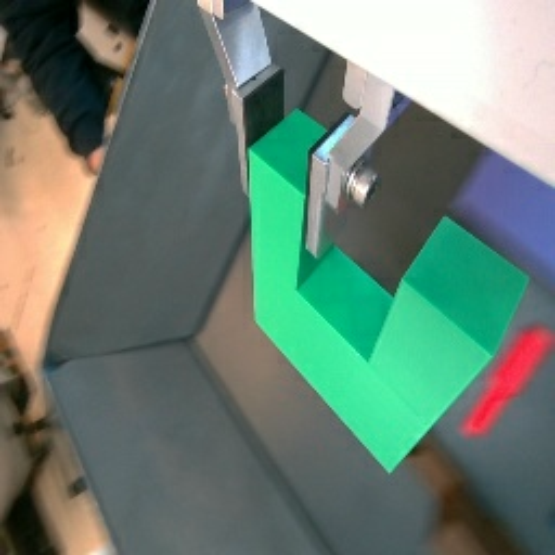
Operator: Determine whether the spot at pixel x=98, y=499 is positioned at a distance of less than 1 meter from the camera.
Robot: Yes.
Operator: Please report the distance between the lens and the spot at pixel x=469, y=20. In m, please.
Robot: The spot at pixel x=469, y=20 sits about 0.059 meters away.
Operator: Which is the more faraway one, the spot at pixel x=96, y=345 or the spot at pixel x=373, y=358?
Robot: The spot at pixel x=96, y=345 is the more distant one.
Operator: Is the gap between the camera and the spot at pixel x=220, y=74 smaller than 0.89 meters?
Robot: Yes.
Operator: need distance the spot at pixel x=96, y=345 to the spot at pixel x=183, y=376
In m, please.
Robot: That's roughly 0.147 meters.
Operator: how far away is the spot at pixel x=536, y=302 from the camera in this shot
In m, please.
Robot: About 0.337 meters.
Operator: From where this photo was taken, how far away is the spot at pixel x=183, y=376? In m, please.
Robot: Around 0.543 meters.
